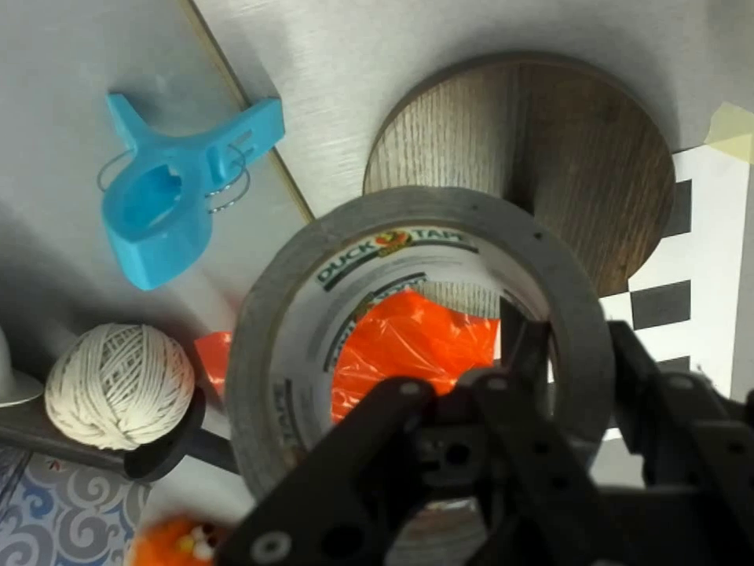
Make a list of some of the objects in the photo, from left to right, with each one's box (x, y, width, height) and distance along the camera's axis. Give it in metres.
1. white string ball: [45, 324, 150, 126], 0.342 m
2. orange plastic bag: [194, 332, 38, 67], 0.359 m
3. orange plastic bag: [331, 289, 168, 134], 0.400 m
4. round wooden board: [364, 54, 311, 242], 0.297 m
5. white paper sheet: [601, 146, 149, 250], 0.372 m

